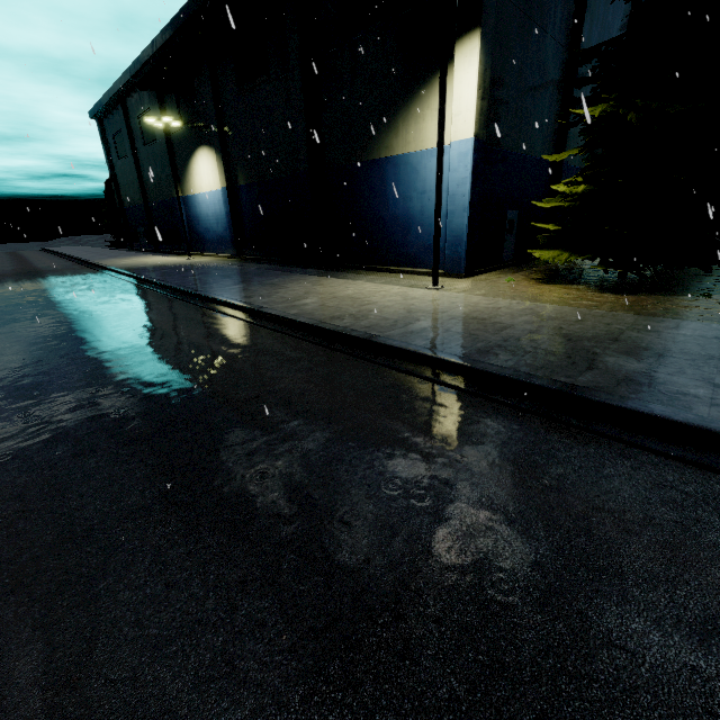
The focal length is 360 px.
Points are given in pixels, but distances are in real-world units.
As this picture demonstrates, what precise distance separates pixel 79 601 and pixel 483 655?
9.43 feet

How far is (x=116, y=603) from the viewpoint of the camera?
2.64 meters

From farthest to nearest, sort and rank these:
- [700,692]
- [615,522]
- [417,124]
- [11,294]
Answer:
[11,294] > [417,124] > [615,522] > [700,692]

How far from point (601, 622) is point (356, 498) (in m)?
2.04

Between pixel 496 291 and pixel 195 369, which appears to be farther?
pixel 496 291

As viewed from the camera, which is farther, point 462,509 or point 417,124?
point 417,124

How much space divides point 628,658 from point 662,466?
7.79 ft

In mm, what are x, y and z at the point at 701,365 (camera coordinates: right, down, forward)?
(5320, 79, 5609)

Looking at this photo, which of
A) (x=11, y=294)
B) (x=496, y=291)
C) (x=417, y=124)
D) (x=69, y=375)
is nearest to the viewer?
(x=69, y=375)

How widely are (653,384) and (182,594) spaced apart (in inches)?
240

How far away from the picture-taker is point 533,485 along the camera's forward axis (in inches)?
143

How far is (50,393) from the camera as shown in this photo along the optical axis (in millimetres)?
6145

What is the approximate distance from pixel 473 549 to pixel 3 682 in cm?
322

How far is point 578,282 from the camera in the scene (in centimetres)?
1338

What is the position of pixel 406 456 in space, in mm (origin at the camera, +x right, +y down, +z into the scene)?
(539, 1110, 4156)

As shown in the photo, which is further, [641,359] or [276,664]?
[641,359]

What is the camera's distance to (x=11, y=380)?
22.1 feet

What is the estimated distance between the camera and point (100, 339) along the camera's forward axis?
9094 millimetres

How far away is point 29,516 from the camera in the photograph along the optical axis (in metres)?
3.48

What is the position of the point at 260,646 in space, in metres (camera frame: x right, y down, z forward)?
(-0.65, 1.86, 2.33)

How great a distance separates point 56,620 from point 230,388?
12.4 feet

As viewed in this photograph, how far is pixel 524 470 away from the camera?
3.84 meters

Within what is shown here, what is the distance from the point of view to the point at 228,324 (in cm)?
1000
